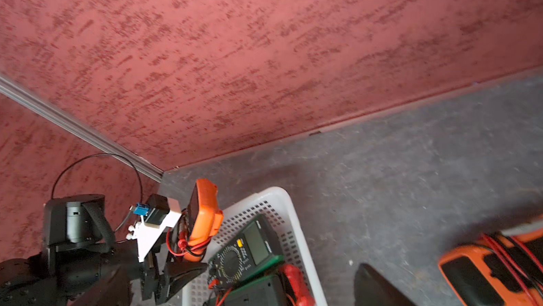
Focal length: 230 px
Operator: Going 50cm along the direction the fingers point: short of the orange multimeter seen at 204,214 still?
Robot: No
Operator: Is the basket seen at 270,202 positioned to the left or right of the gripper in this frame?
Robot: Right
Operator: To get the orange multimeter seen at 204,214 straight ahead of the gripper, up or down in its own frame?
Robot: Down
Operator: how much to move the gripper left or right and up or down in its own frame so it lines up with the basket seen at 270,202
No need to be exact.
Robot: Right by 6cm / down by 21cm
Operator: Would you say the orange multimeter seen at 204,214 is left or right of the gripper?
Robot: Left
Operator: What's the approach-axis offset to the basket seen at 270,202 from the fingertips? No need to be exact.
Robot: Around 31cm
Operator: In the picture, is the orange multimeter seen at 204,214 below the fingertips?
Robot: No
